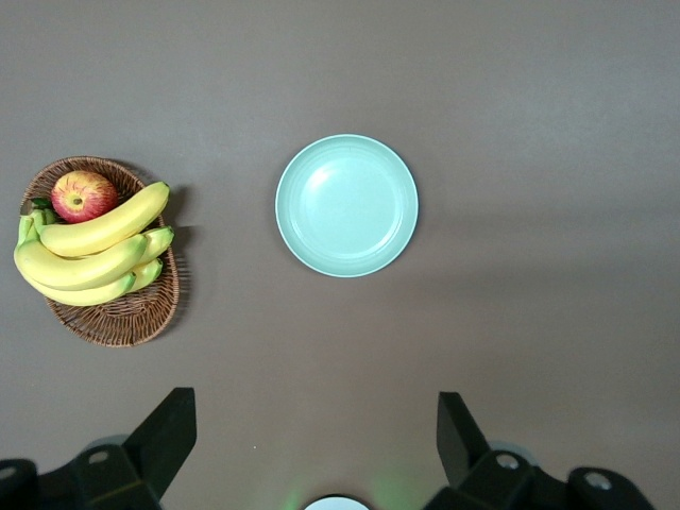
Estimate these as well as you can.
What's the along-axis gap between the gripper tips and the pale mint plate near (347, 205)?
44 cm
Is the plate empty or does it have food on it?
Empty
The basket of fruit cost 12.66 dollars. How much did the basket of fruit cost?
12.66 dollars
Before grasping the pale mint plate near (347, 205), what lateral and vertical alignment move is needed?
right 2 cm and up 10 cm
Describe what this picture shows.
A wicker basket holding bananas and an apple sits to the left of a round turquoise plate on a plain grey surface, with two black gripper fingers at the bottom edge.
